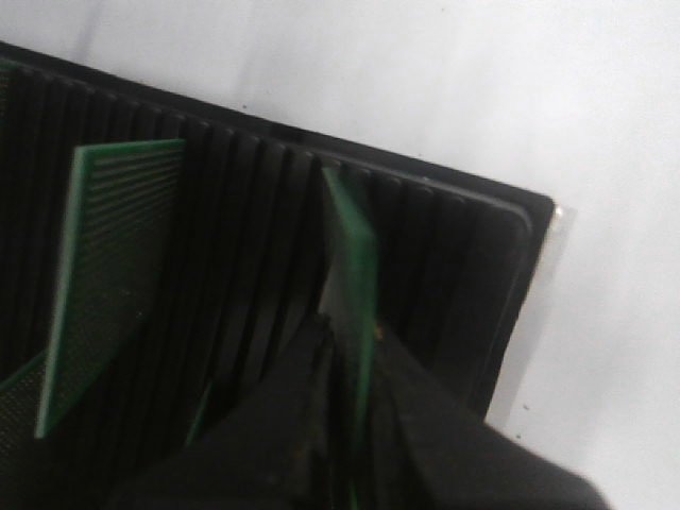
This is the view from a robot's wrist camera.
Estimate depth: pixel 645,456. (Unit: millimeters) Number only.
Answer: 164
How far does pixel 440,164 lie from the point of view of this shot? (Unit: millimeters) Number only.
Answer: 184
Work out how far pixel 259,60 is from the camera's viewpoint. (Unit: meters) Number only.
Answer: 0.204
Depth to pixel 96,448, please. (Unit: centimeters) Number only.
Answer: 19.1
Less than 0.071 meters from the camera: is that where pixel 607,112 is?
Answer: No
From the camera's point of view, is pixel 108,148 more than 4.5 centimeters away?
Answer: Yes
